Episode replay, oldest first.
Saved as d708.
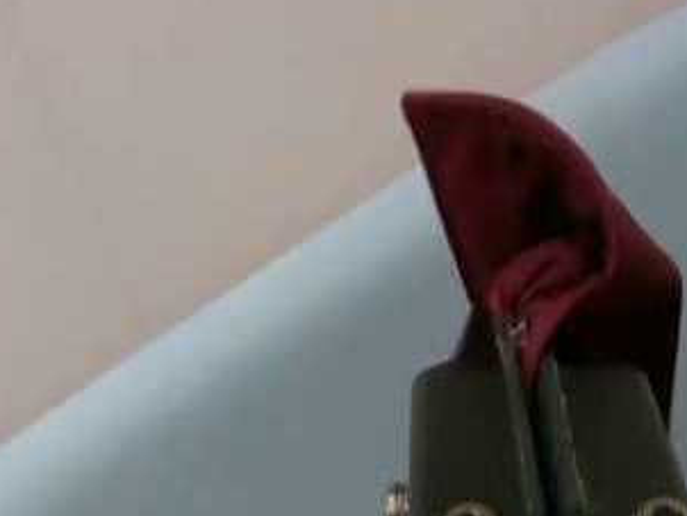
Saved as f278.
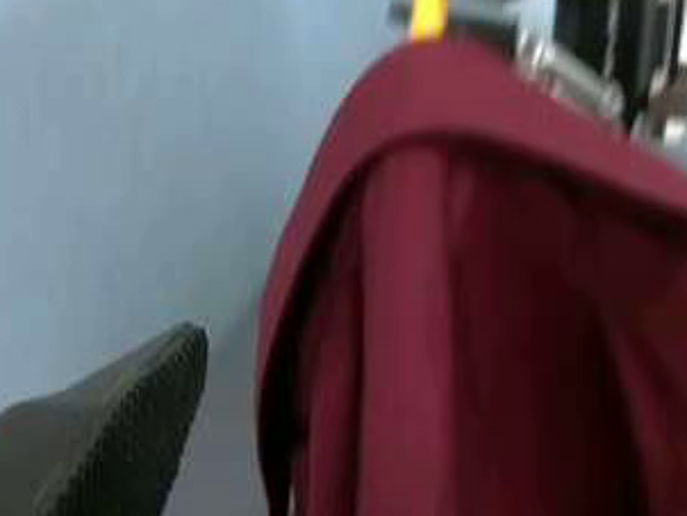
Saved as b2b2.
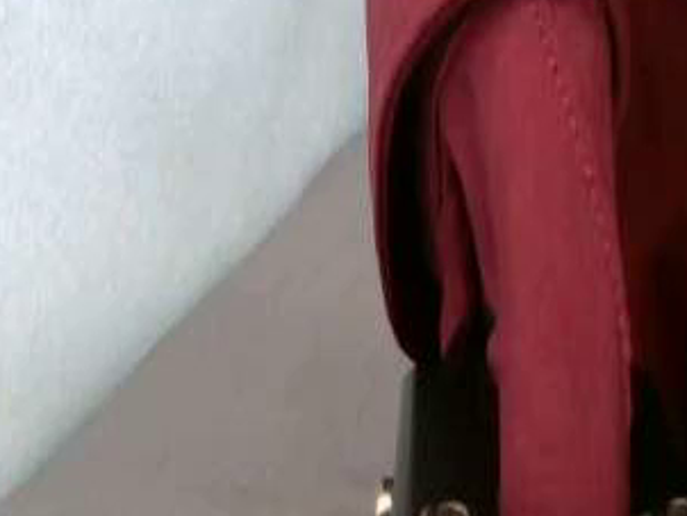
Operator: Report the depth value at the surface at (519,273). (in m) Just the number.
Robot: 0.098
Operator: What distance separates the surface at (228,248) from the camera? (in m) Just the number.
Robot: 0.663
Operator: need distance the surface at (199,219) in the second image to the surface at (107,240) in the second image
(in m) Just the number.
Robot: 0.106
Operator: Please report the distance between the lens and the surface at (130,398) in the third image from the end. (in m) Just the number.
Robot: 0.541
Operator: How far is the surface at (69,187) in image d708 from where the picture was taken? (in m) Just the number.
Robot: 0.649
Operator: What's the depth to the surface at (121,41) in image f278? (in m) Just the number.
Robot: 0.687
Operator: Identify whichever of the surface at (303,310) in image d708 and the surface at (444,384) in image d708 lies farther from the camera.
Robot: surface at (303,310) in image d708
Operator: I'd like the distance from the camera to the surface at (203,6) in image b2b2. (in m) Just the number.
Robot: 0.590
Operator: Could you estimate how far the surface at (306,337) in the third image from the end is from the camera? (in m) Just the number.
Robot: 0.567
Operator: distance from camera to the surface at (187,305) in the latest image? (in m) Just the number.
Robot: 0.655
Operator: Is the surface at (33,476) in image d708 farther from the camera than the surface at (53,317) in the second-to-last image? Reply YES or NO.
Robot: NO.
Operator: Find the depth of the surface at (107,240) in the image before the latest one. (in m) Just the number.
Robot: 0.701
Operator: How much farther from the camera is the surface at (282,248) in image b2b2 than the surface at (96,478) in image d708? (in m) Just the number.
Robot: 0.135
